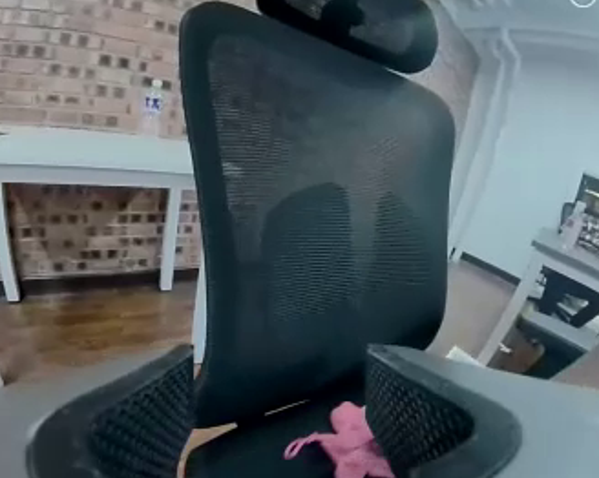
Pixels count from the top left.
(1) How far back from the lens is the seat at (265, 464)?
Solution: About 298 mm
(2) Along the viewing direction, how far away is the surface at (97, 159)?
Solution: About 521 mm
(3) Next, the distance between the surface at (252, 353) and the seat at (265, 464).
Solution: About 159 mm
